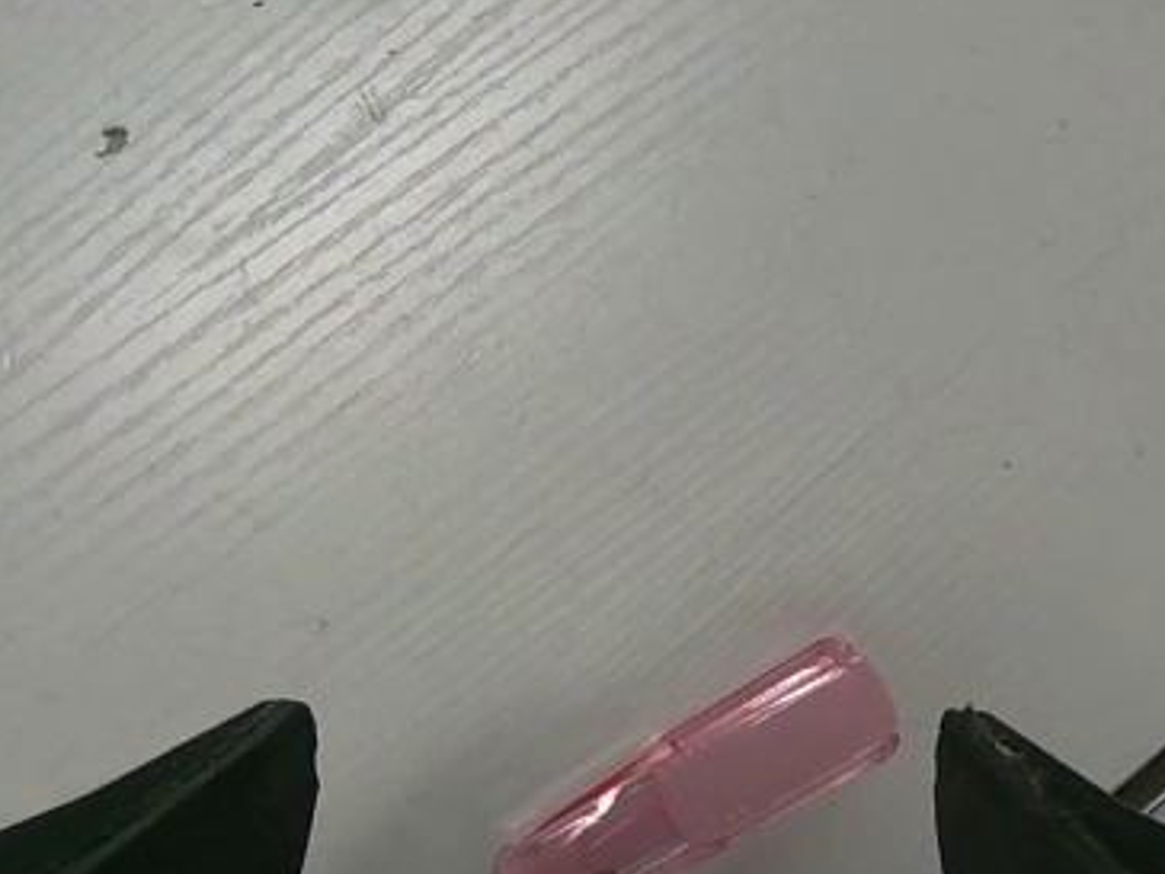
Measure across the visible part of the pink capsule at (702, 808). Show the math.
Actual size ~ 2.5 cm
Edge pixels: (662, 737), (725, 848)
Size in the image = sqrt((725 - 662)**2 + (848 - 737)**2) = 128 px
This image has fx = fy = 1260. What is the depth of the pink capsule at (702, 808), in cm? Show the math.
Depth = focal length * actual size / size in the image = 1260 * 2.5 / 128 = 24.6 cm
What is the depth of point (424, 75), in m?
0.237
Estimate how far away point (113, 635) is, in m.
0.236
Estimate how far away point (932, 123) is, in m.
0.251
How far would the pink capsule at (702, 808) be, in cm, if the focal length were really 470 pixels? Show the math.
Depth = focal length * actual size / size in the image = 470 * 2.5 / 128 = 9.2 cm
